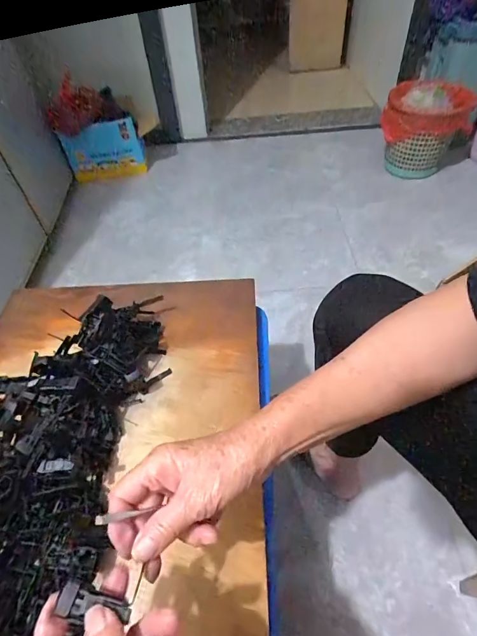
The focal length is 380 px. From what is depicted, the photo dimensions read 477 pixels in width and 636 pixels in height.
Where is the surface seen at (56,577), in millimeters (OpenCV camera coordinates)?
(-161, 229, 332)

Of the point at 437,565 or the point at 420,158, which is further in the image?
the point at 420,158

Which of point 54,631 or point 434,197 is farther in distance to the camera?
point 434,197

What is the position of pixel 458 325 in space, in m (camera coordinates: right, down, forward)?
(0.177, 0.006, 0.302)

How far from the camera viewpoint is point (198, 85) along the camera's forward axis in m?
1.369

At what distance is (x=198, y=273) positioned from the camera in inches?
44.97

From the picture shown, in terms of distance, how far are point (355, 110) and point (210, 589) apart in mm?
1678

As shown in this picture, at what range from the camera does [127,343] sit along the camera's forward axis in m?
0.502

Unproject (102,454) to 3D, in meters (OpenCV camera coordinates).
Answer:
(-0.151, 0.151, 0.417)

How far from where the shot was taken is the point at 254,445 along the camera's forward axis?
0.280m

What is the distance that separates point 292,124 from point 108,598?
1.566 m

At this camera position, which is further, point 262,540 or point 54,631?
point 262,540

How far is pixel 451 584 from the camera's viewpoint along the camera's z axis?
591 millimetres

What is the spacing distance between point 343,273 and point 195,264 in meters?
0.433

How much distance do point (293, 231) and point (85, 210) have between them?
710 millimetres

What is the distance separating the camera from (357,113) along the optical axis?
1538 mm

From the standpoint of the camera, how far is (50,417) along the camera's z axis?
1.370 feet

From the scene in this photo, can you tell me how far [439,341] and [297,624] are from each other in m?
0.541

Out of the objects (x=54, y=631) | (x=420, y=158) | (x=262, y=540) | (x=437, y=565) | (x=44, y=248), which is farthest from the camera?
(x=420, y=158)

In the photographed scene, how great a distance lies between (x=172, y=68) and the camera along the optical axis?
1305mm

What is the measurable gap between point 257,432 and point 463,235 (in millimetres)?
1022

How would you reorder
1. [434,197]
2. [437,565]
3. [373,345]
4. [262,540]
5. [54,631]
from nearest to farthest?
1. [54,631]
2. [373,345]
3. [262,540]
4. [437,565]
5. [434,197]

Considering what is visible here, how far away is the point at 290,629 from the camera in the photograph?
1.898ft
